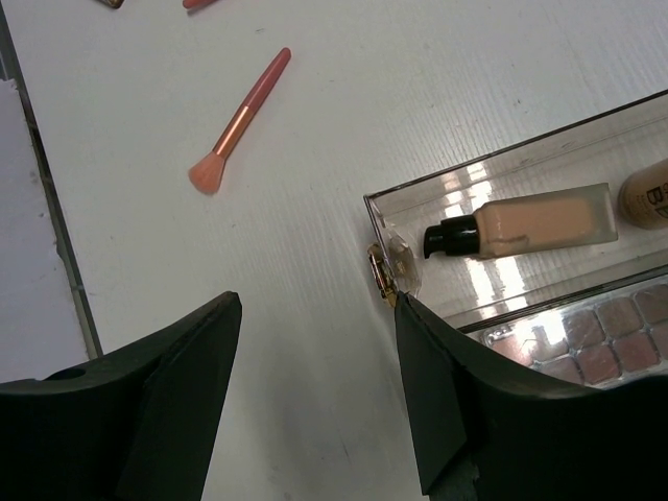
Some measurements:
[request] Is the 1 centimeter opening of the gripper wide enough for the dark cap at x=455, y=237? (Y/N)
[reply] N.
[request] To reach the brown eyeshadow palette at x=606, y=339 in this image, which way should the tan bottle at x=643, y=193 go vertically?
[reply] Down.
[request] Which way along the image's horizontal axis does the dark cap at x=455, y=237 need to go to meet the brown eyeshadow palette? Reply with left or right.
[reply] Right.
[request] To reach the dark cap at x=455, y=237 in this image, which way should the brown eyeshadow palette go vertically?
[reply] Up.
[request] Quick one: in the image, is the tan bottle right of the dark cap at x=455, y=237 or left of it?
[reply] Right.
